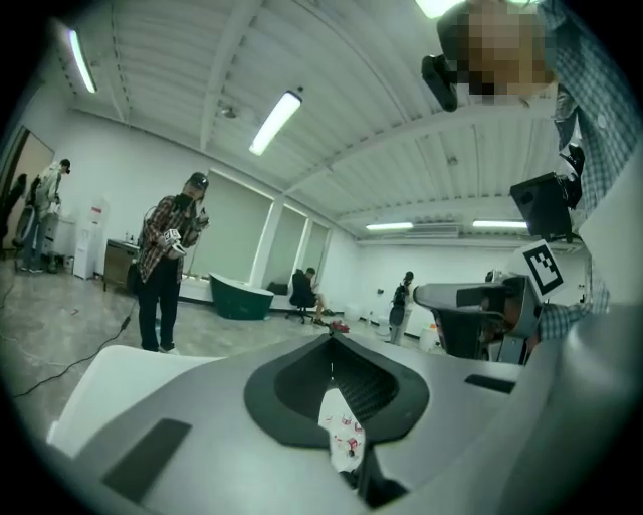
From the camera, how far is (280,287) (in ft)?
11.381

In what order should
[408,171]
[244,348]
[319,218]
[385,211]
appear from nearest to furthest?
[244,348] < [408,171] < [385,211] < [319,218]

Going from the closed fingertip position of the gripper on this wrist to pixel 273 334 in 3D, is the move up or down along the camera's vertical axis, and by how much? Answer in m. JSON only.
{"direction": "down", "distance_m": 1.181}

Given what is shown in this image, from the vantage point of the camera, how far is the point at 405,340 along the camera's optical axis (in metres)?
3.144

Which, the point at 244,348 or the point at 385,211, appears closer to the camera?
the point at 244,348

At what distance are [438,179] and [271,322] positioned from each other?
151.25 inches

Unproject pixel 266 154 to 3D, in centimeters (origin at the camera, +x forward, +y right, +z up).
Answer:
(233.1, -101.8, 184.8)

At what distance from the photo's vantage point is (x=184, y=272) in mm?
2256

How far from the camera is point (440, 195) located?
2.278 meters

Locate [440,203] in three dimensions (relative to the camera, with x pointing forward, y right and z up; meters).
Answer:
(2.342, 2.198, 1.000)

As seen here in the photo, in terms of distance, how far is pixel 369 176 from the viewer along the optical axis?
2.441 m

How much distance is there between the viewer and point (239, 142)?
2.036 meters

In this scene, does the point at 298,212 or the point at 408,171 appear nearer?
the point at 408,171

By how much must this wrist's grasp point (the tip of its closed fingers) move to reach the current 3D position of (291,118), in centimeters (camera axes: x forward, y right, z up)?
(146.4, -42.6, 189.9)

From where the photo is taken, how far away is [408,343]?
116.26 inches

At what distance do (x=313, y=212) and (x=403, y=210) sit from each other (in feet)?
7.490

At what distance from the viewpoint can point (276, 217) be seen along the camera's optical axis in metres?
3.422

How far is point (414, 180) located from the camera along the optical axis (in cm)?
217.8

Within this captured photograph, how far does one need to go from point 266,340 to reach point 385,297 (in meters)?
3.439

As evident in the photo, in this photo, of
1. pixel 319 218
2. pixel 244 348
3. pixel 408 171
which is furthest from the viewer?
pixel 319 218

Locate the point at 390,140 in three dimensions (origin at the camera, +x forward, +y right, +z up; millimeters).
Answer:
(1461, 800, 1396)

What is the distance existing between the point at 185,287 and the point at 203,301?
428mm

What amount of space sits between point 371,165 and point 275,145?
5.232ft

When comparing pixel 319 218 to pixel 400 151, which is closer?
pixel 400 151

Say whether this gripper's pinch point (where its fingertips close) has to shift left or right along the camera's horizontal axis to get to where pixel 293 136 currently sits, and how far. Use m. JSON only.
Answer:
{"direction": "left", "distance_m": 0.448}

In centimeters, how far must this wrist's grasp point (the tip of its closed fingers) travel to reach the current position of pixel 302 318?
333.2

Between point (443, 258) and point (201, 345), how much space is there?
195.30 inches
